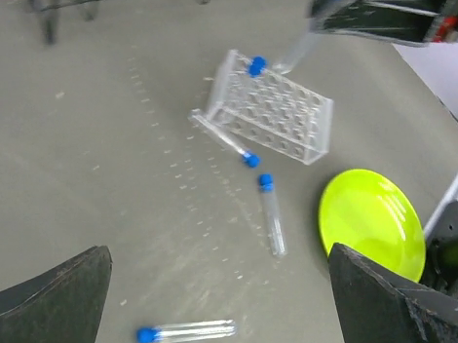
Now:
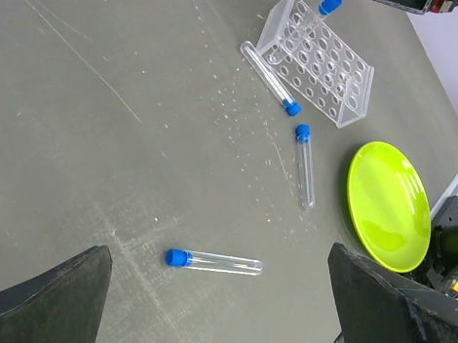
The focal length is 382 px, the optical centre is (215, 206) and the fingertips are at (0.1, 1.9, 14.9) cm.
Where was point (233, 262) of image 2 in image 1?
[206, 327]
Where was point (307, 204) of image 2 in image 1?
[279, 251]
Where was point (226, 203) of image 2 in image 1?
[192, 270]
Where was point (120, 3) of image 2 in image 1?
[65, 111]
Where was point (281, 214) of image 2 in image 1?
[252, 268]
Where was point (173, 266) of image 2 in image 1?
out of view
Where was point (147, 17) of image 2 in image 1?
[94, 115]
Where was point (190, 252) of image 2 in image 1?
[160, 328]
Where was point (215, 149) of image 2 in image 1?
[174, 221]
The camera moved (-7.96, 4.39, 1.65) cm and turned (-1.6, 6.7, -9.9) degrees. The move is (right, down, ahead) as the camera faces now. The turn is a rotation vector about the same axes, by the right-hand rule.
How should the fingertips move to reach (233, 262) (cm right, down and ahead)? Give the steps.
Match in image 1: (206, 327)
Lens distortion: small
Without the rotation = (206, 327) rotated by (1.6, -6.7, 9.9) degrees = (141, 310)
Shift in x = 141 - 233 = -92 px
Pixels from centre = 141 - 215 = -74 px
Depth = (focal length · move right - pixels from centre · move ahead) / shift = (382 · (-7.96) - (-74) · 1.65) / (-92) = (-3040.72 - (-122.1)) / (-92) = -2918.62 / (-92) = 31.7 cm
Right of the camera = (x - centre x) · depth / focal length = (233 - 215) · 31.7 / 382 = 1.5 cm
Down from the camera = (y - centre y) · depth / focal length = (262 - 206) · 31.7 / 382 = 4.6 cm
Offset = (right, down, depth) - fingertips = (1.5, 4.6, 31.7) - (0.1, 1.9, 14.9) = (1.4, 2.7, 16.8) cm
If I closed now, would that point be between the fingertips? no
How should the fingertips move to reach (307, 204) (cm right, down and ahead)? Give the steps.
Match in image 1: (279, 251)
Lens distortion: small
Without the rotation = (279, 251) rotated by (1.6, -6.7, 9.9) degrees = (226, 246)
Shift in x = 226 - 307 = -81 px
Pixels from centre = 226 - 215 = 11 px
Depth = (focal length · move right - pixels from centre · move ahead) / shift = (382 · (-7.96) - 11 · 1.65) / (-81) = (-3040.72 - 18.15) / (-81) = -3058.87 / (-81) = 37.8 cm
Right of the camera = (x - centre x) · depth / focal length = (307 - 215) · 37.8 / 382 = 9.1 cm
Down from the camera = (y - centre y) · depth / focal length = (204 - 206) · 37.8 / 382 = -0.2 cm
Offset = (right, down, depth) - fingertips = (9.1, -0.2, 37.8) - (0.1, 1.9, 14.9) = (9.0, -2.1, 22.9) cm
If I closed now, would that point be between the fingertips? no
